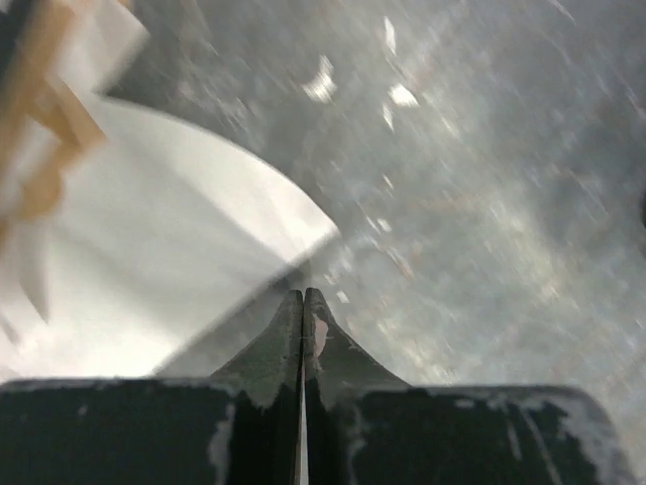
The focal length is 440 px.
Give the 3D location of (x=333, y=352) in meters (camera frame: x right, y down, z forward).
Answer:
(0.002, 0.022, 0.089)

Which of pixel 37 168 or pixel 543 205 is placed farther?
pixel 543 205

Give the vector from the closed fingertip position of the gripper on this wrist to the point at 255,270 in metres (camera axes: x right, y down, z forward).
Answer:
(-0.015, -0.010, -0.005)

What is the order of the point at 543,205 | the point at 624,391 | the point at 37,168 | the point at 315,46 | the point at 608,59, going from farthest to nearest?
the point at 624,391, the point at 543,205, the point at 608,59, the point at 315,46, the point at 37,168

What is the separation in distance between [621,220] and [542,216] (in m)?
0.038

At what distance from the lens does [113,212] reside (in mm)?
122

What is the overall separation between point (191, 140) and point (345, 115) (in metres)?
0.045

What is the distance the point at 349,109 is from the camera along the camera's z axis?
0.127 meters

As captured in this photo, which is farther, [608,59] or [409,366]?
[409,366]

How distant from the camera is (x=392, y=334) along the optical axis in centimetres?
17.7

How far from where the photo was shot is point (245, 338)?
0.526 feet

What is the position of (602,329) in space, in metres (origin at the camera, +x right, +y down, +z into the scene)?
(0.131, 0.041, 0.208)

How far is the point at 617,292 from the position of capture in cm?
19.7

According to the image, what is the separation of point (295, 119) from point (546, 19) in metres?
0.078

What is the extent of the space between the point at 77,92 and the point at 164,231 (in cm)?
4.8

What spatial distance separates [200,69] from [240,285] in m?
0.068

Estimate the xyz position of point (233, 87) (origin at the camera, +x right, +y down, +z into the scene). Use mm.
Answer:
(-24, -42, 116)

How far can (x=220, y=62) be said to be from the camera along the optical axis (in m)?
0.113

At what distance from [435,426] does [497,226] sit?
0.143 metres

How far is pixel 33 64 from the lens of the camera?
6.3 cm

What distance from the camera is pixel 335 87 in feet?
0.404

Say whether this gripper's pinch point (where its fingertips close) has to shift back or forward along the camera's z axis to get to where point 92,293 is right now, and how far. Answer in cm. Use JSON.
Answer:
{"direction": "back", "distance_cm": 1.8}

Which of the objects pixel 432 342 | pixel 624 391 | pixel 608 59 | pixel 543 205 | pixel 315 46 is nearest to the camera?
pixel 315 46

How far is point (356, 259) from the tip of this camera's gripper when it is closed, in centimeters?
2.3

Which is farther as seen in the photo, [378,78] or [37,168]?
[378,78]

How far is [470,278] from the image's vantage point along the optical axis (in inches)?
6.77

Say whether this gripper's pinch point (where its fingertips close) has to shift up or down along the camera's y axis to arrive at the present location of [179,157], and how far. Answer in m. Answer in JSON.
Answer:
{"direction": "up", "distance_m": 0.043}
